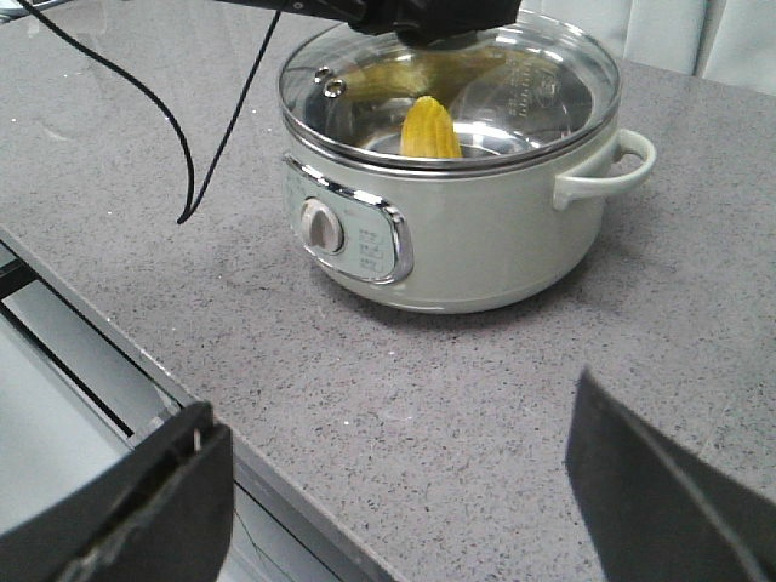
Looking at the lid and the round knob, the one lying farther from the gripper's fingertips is the lid.
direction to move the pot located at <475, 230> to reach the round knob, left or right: left
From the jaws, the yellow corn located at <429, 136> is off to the right as seen in the photo.
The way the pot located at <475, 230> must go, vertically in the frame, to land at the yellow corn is up.
